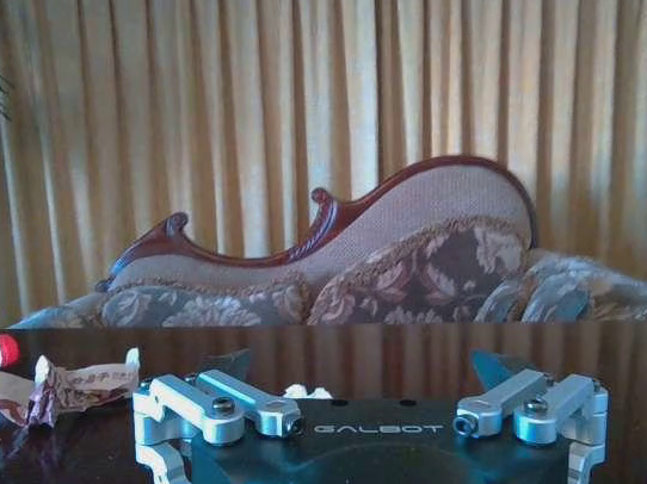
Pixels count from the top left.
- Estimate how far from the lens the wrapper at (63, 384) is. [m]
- About 0.41 m.
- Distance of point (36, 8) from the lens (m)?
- About 2.30 m.
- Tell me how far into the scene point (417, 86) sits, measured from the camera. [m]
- About 2.24 m.
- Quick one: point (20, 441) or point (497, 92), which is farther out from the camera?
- Point (497, 92).
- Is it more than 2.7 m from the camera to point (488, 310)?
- No.
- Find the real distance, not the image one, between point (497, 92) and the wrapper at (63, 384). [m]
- About 2.27 m.
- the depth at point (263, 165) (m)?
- About 2.30 m.
